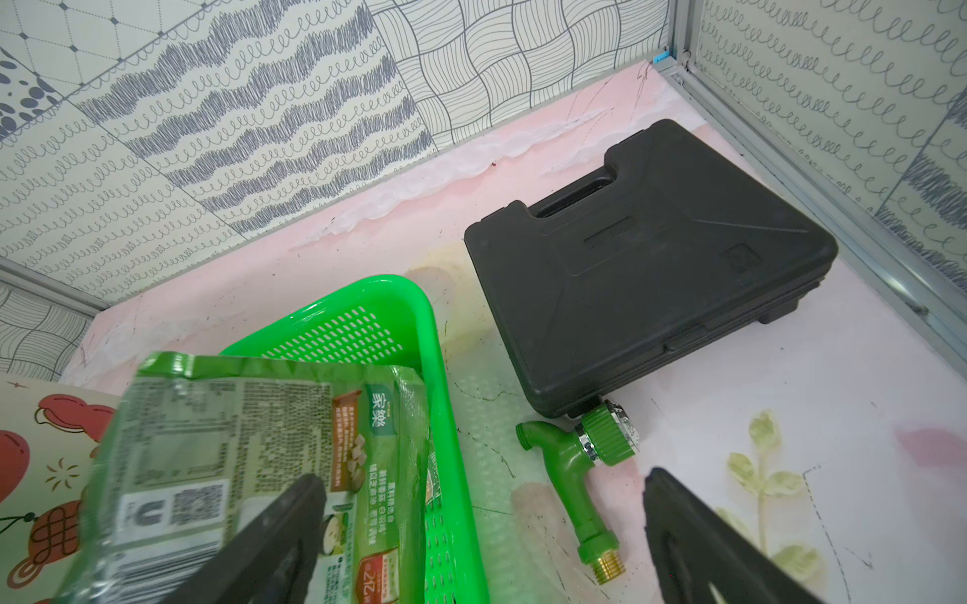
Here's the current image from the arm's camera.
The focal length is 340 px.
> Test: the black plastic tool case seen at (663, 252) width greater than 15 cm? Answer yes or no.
yes
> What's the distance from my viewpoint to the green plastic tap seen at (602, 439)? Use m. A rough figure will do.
About 0.24 m.
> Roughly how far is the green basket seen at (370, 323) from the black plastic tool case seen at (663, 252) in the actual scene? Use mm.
262 mm
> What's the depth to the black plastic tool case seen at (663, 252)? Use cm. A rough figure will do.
I'd estimate 26 cm.
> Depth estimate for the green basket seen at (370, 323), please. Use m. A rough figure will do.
Estimated at 0.33 m.
